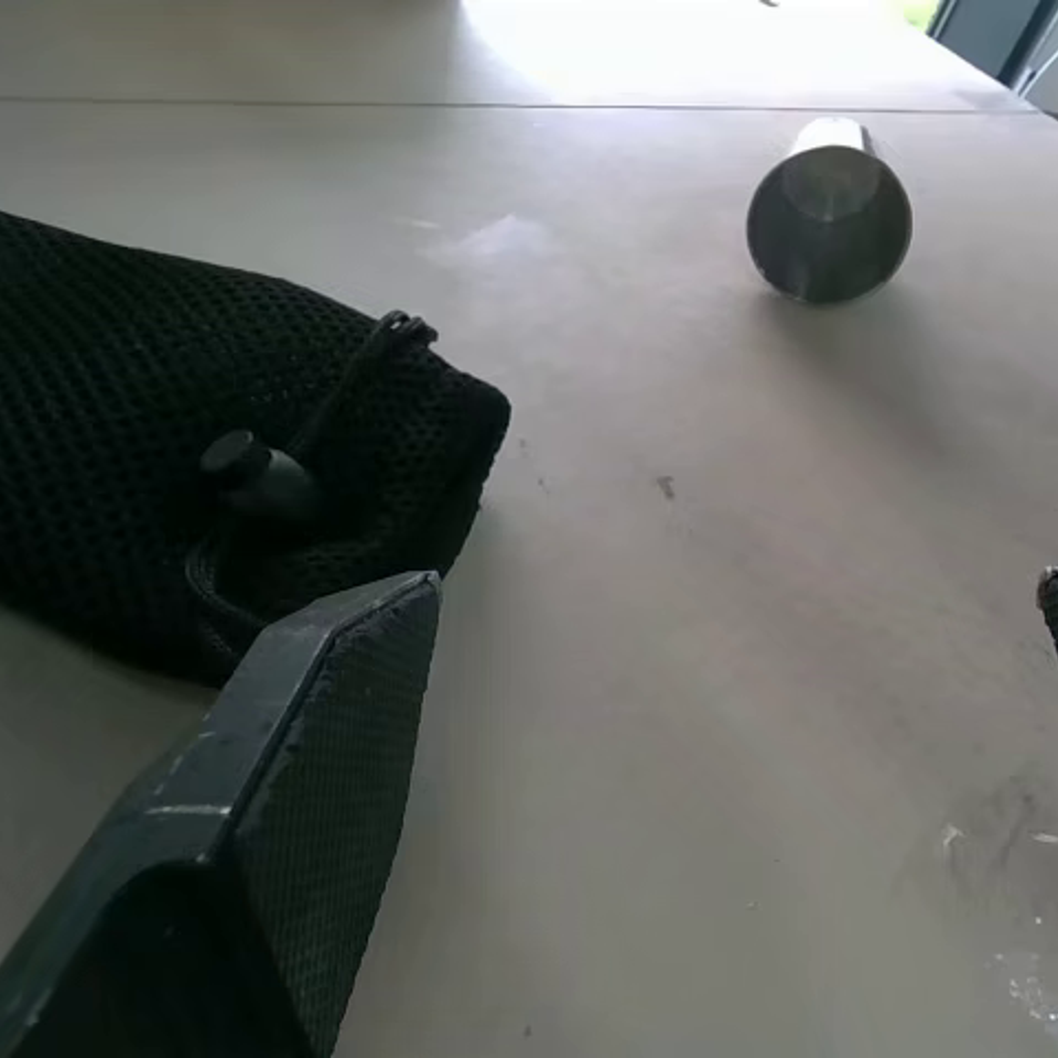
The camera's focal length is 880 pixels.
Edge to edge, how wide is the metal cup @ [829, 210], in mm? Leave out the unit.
58
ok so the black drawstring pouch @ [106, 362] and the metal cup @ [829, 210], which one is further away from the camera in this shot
metal cup
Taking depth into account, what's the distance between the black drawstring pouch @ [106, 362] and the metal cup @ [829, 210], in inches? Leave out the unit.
9.3
